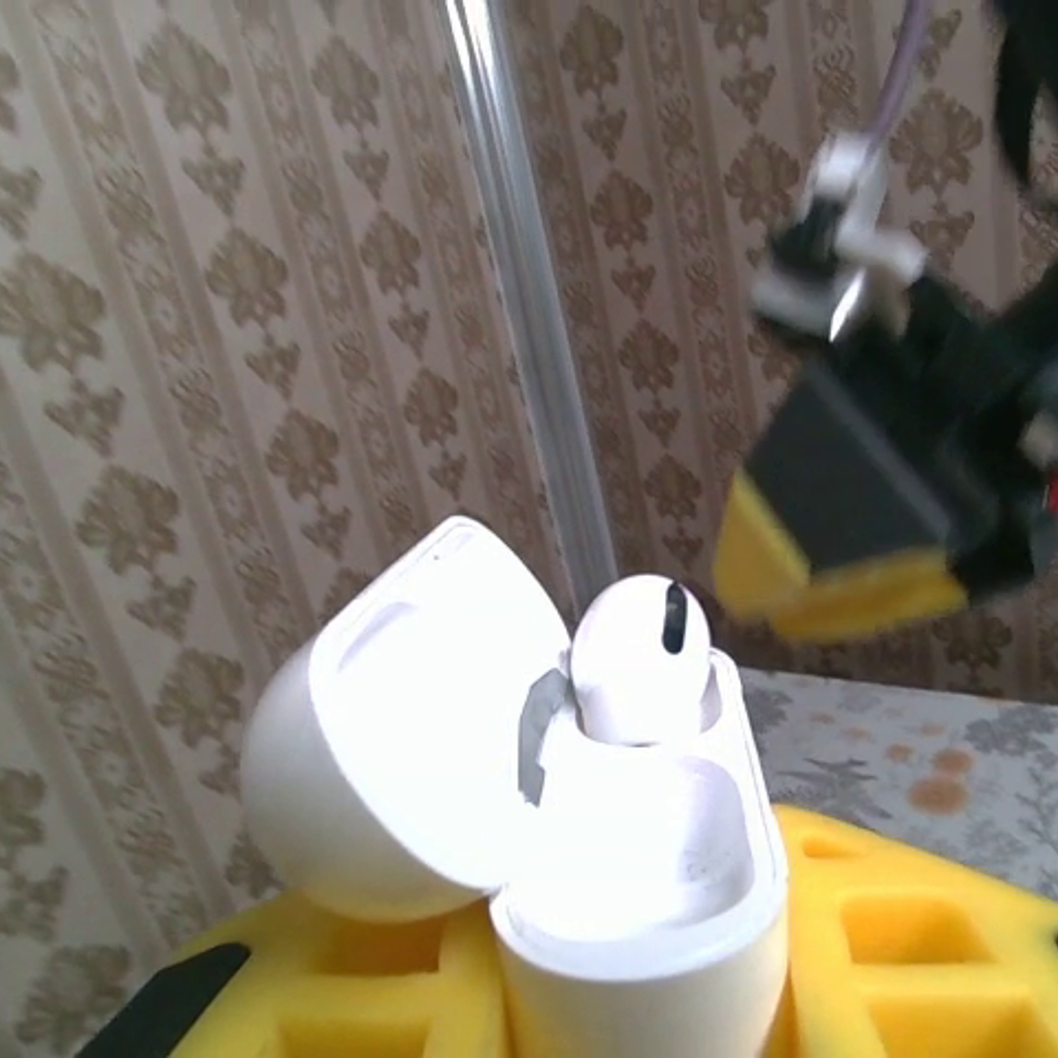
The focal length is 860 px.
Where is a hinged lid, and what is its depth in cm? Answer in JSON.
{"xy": [375, 761], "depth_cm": 5.3}
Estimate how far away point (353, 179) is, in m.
0.704
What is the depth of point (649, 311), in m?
0.809
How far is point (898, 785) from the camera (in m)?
0.618
